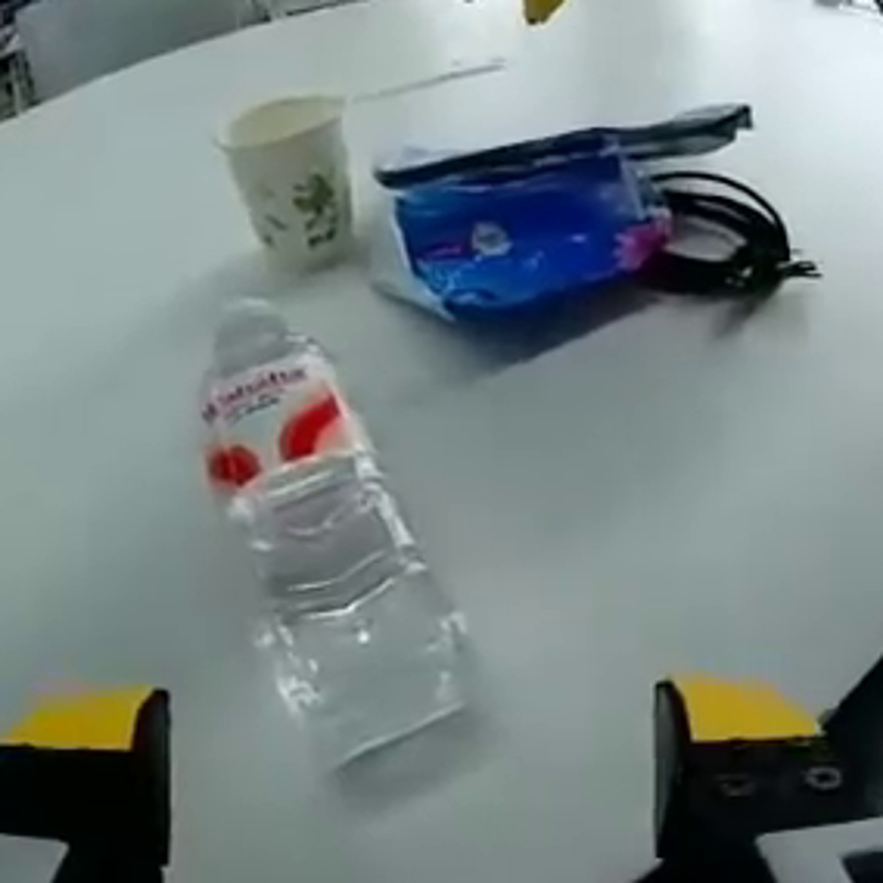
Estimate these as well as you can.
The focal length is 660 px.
Question: For someone facing the camera, would it be right to tell them the paper cup is on their left compared to the blue tissue pack?
Answer: No

Question: Suppose a fan blew on the paper cup from the side that faces away from the centre of the picture. Which way would it get pushed, left or right?
Answer: Right

